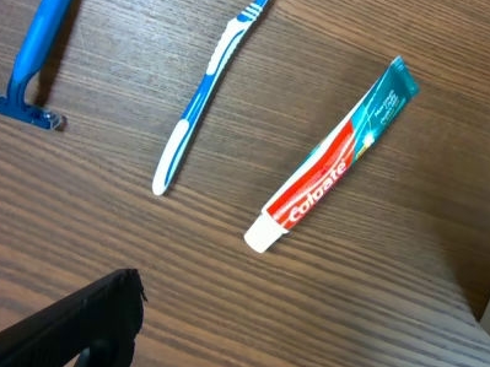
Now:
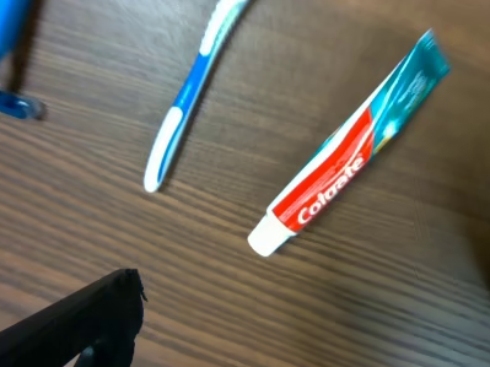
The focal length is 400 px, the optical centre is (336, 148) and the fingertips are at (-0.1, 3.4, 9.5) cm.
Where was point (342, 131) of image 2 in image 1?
[327, 141]
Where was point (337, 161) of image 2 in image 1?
[323, 166]
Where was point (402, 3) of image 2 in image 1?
[377, 33]
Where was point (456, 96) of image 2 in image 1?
[424, 111]
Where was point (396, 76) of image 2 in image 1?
[372, 94]
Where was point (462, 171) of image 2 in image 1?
[431, 176]
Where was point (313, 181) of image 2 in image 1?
[303, 184]
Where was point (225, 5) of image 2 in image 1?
[229, 35]
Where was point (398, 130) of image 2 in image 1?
[375, 140]
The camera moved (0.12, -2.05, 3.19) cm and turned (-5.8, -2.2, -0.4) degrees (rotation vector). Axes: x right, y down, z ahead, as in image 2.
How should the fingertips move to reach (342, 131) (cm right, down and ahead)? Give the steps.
Same point in image 1: (327, 141)
Lens distortion: small
Corrected for the turn = (327, 141) rotated by (5.8, 2.2, 0.4) degrees = (343, 100)
Disparity in y = 100 − 131 = -31 px
Pixels from centre = 100 − 148 = -48 px
Depth = (focal length × move down − pixels from centre × move ahead) / disparity = (400 × (-2.05) − (-48) × 3.19) / (-31) = (-820 − (-153.12)) / (-31) = -666.88 / (-31) = 21.5 cm
Right of the camera = (x − centre x) × depth / focal length = (342 − 336) × 21.5 / 400 = 0.3 cm
Down from the camera = (y − centre y) × depth / focal length = (131 − 148) × 21.5 / 400 = -0.9 cm
Offset = (right, down, depth) − fingertips = (0.3, -0.9, 21.5) − (-0.1, 3.4, 9.5) = (0.4, -4.3, 12.0) cm
Would the fingertips close on that exact spot? no
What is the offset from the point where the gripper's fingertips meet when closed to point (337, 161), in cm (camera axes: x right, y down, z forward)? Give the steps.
Same point in image 1: (323, 166)
Lens distortion: small
Corrected for the turn = (323, 166) rotated by (5.8, 2.2, 0.4) degrees = (338, 125)
Disparity in y = 125 − 161 = -36 px
Pixels from centre = 125 − 148 = -23 px
Depth = (focal length × move down − pixels from centre × move ahead) / disparity = (400 × (-2.05) − (-23) × 3.19) / (-36) = (-820 − (-73.37)) / (-36) = -746.63 / (-36) = 20.7 cm
Right of the camera = (x − centre x) × depth / focal length = (337 − 336) × 20.7 / 400 = 0.1 cm
Down from the camera = (y − centre y) × depth / focal length = (161 − 148) × 20.7 / 400 = 0.7 cm
Offset = (right, down, depth) − fingertips = (0.1, 0.7, 20.7) − (-0.1, 3.4, 9.5) = (0.2, -2.7, 11.2) cm
Would the fingertips close on that exact spot? no
